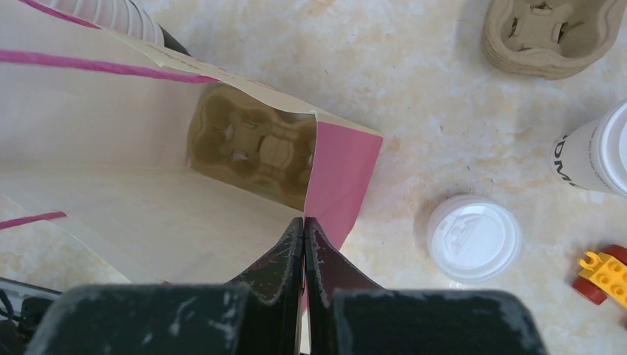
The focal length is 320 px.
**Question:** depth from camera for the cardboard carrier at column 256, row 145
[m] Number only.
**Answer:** 0.374

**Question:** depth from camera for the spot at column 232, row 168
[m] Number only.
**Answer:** 0.375

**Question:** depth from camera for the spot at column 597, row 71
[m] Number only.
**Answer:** 0.344

